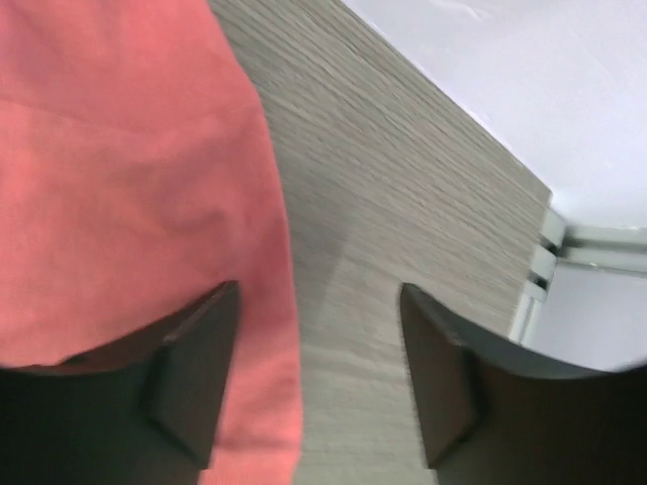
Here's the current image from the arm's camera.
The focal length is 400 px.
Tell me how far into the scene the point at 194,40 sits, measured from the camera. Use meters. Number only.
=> 0.132
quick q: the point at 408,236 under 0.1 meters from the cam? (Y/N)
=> N
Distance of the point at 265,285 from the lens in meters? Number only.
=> 0.158
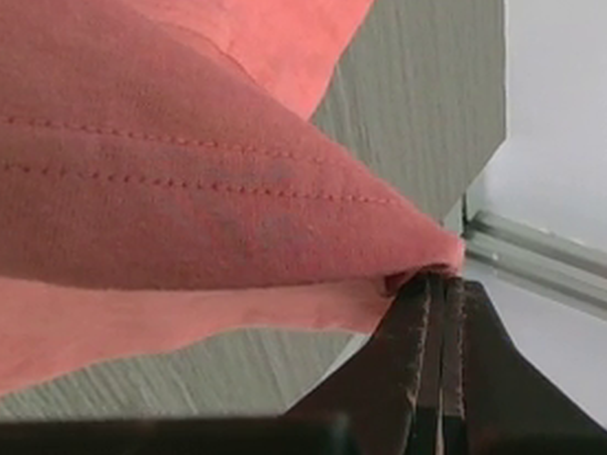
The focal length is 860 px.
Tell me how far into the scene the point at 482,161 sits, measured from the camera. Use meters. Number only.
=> 0.505
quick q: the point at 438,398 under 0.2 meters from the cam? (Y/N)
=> Y
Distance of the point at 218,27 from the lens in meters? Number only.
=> 0.281
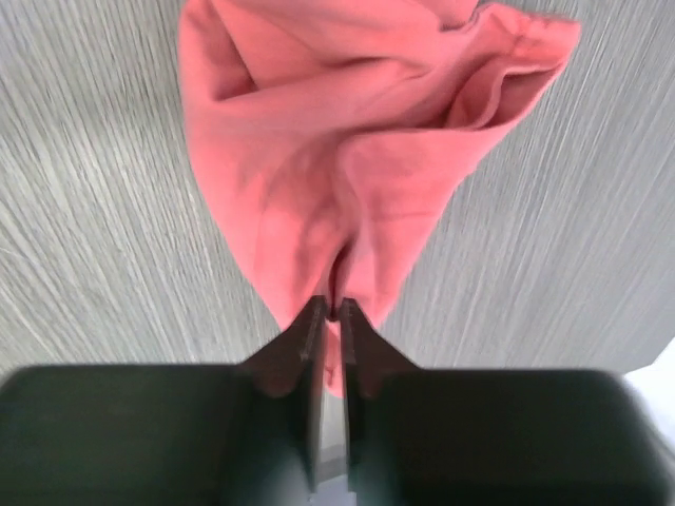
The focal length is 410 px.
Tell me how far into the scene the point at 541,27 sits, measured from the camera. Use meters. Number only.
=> 0.174
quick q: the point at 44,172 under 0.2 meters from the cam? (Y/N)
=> Y
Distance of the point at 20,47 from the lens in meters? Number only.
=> 0.130
